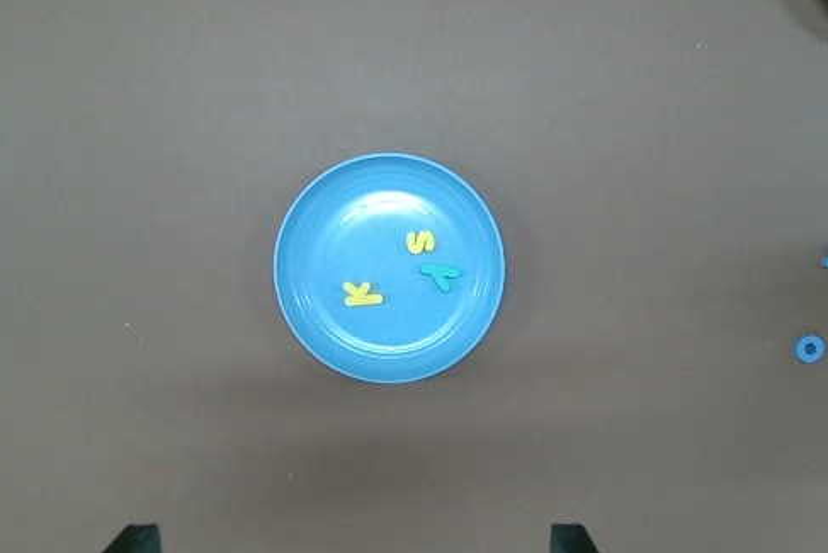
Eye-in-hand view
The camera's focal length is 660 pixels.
| the blue plate measured width | 0.20 m. |
